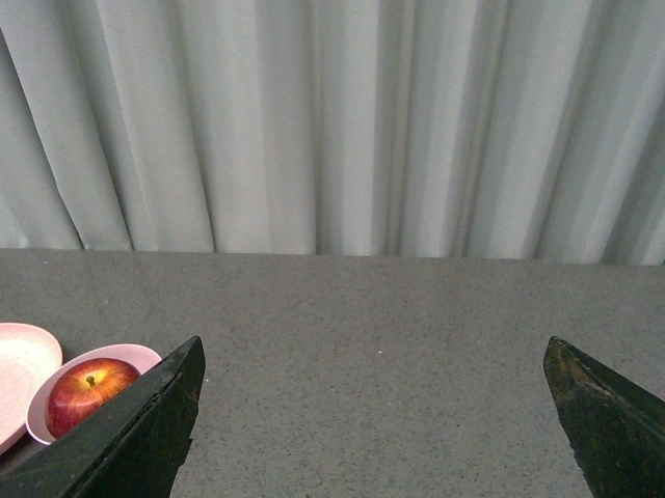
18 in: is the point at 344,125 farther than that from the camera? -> yes
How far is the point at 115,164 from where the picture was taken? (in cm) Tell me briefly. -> Measured from the camera, the point at 115,164 is 65.3 cm away.
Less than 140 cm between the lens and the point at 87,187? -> yes
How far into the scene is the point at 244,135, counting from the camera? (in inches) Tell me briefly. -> From the lens, the point at 244,135 is about 23.9 in away.
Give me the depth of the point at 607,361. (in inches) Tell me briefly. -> From where the picture was taken, the point at 607,361 is about 19.4 in away.
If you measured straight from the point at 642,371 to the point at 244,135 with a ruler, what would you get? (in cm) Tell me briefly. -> Going straight from the point at 642,371 to the point at 244,135 covers 59.6 cm.
